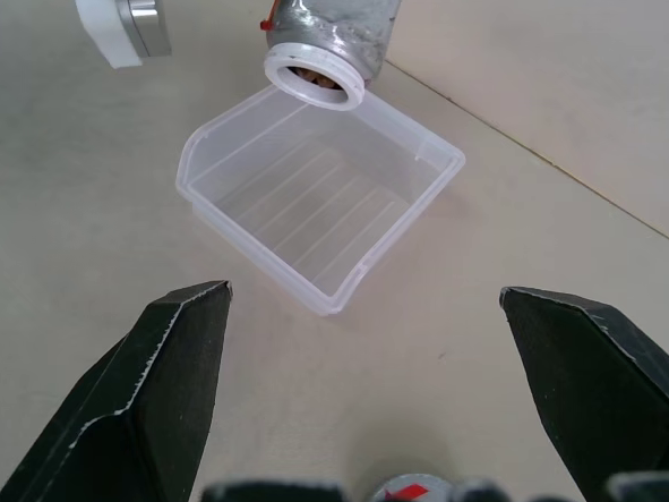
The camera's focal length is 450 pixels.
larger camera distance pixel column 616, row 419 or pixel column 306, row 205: pixel column 306, row 205
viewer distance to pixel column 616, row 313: 7.5 cm
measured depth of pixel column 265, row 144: 26.2 cm
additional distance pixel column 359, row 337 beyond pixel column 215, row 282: 12.4 cm
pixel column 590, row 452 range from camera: 7.3 cm
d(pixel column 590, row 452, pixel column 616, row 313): 2.4 cm
